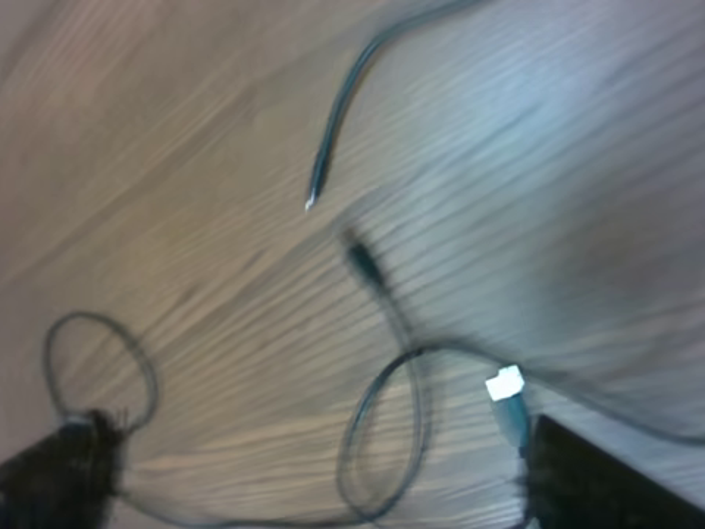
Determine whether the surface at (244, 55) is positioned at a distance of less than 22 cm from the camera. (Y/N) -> N
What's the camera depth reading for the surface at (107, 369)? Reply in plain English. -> The camera's distance to the surface at (107, 369) comes out to 41.7 cm.
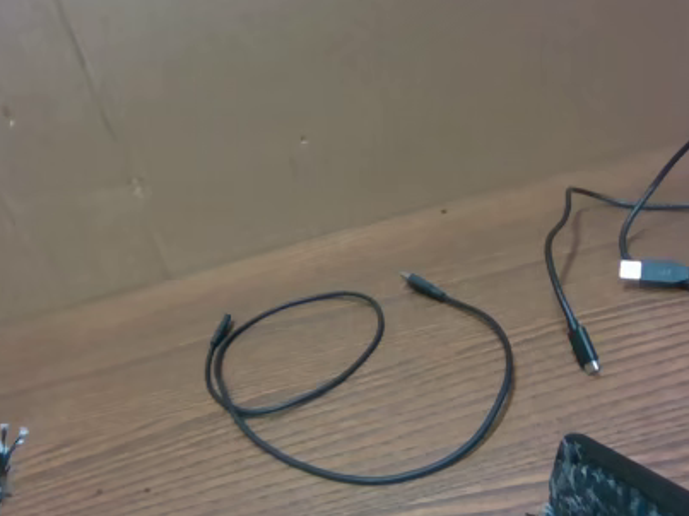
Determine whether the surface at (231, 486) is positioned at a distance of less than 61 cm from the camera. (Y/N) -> Y
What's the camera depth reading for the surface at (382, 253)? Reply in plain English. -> The camera's distance to the surface at (382, 253) comes out to 56.2 cm.
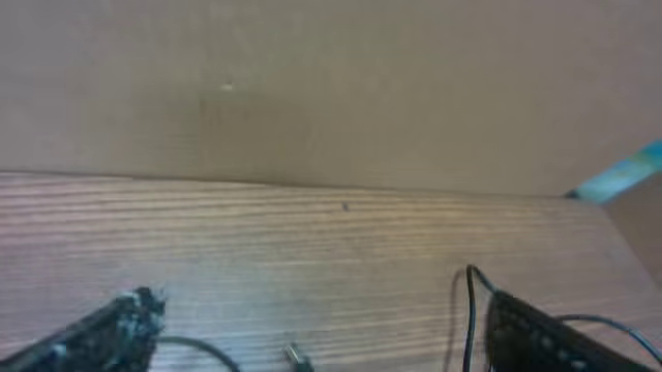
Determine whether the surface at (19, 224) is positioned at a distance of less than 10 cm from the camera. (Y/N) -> N
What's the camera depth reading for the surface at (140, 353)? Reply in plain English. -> The camera's distance to the surface at (140, 353) comes out to 8.4 cm.
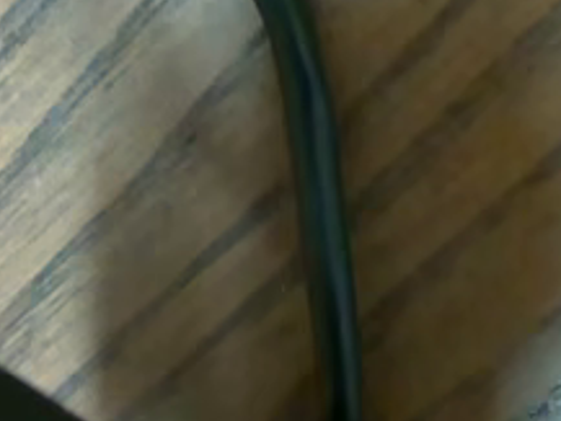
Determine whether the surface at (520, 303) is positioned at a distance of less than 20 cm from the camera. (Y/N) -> Y
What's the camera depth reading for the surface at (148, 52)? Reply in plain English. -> The camera's distance to the surface at (148, 52) comes out to 8.9 cm.
